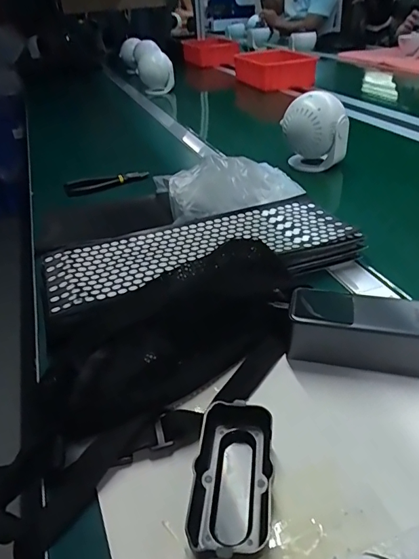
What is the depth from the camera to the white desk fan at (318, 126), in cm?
82.4
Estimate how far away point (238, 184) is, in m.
0.628
